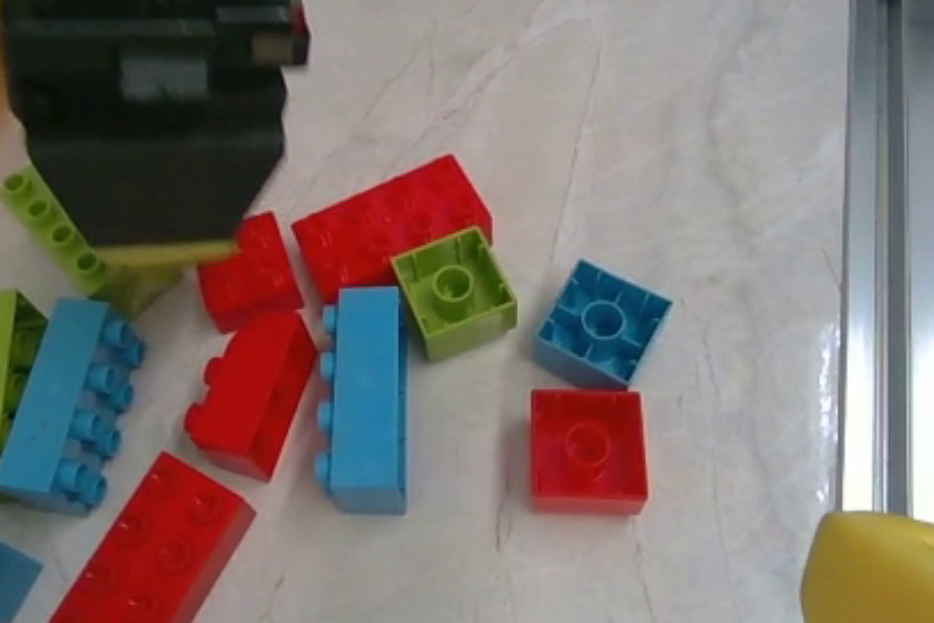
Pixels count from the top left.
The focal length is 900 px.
in the image, relative to the blue lego at 65,438, is the blue brick at 365,415 left or right?
right
Is the width of the blue lego at 65,438 under 0.7 in? True or false?
false
